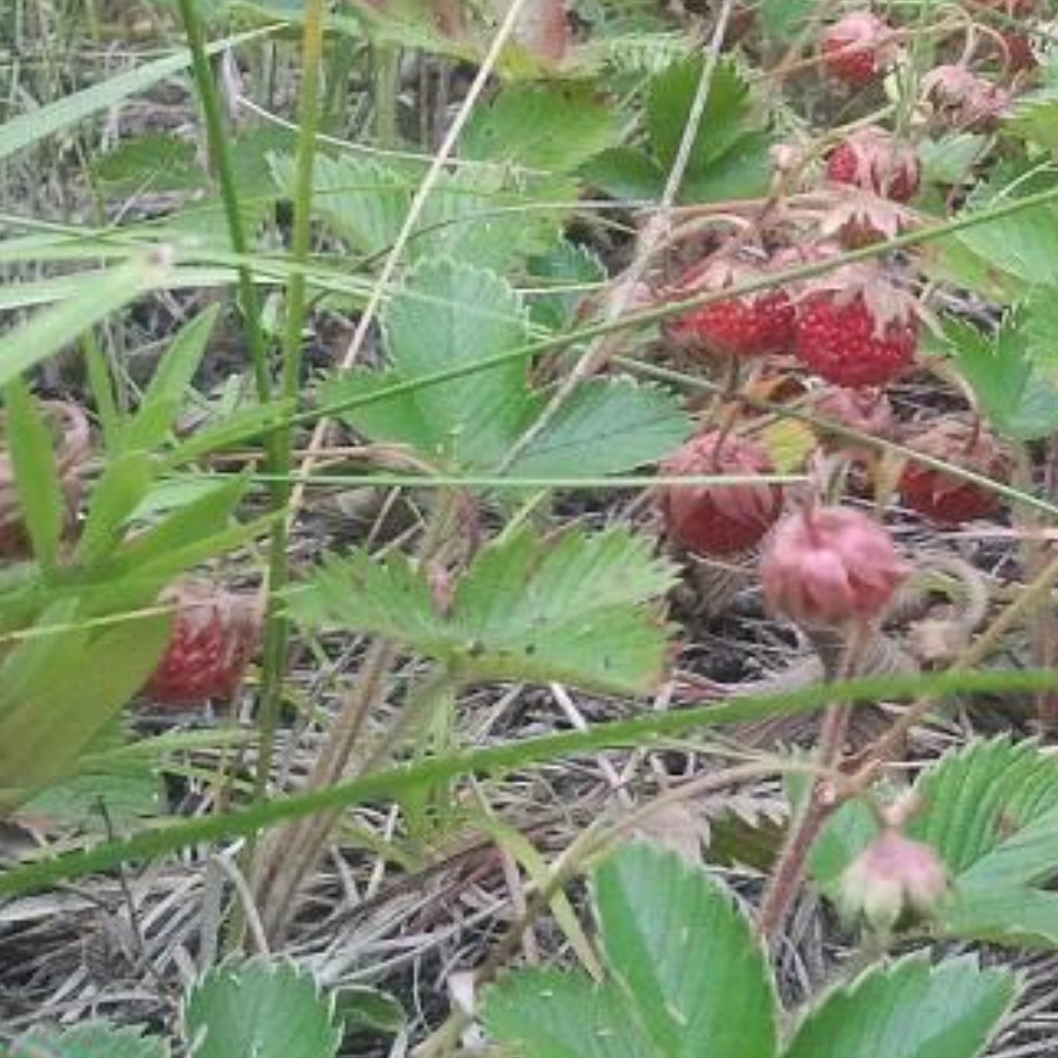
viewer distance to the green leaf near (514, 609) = 35.5 centimeters
